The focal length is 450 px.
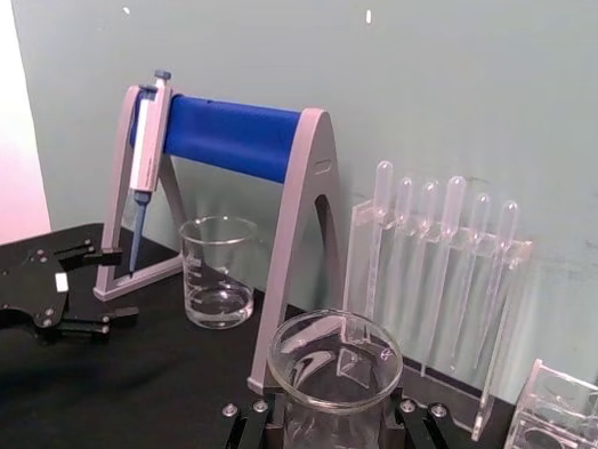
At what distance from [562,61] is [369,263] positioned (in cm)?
24.7

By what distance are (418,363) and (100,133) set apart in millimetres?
671

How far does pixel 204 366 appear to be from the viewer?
0.482 meters

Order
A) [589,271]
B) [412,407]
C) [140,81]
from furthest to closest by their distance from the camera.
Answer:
[140,81], [589,271], [412,407]

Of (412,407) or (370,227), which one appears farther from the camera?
(370,227)

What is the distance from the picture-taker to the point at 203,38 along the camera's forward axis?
0.595 meters

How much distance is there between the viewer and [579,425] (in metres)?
0.395

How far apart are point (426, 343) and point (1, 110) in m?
0.942

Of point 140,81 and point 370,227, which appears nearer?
point 370,227

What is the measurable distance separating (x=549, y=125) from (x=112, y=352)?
48.7cm

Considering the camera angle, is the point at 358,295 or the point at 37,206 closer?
the point at 358,295

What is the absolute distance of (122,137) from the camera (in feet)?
1.837

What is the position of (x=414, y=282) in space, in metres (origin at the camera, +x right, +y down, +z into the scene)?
(0.123, 0.062, 0.474)

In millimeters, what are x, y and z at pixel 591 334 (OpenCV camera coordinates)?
(258, 97, 386)

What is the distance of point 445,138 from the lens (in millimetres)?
425

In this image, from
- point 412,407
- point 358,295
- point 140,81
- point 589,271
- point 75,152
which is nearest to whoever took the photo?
point 412,407

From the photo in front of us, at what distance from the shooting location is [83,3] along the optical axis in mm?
749

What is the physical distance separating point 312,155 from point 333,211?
3.08 inches

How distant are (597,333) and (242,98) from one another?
464 millimetres

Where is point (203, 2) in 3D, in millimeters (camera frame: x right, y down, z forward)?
(-122, -284, 579)

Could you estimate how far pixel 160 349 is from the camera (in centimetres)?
50.6

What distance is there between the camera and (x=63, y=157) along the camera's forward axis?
37.12 inches

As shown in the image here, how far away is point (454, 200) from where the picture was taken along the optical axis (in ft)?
1.224
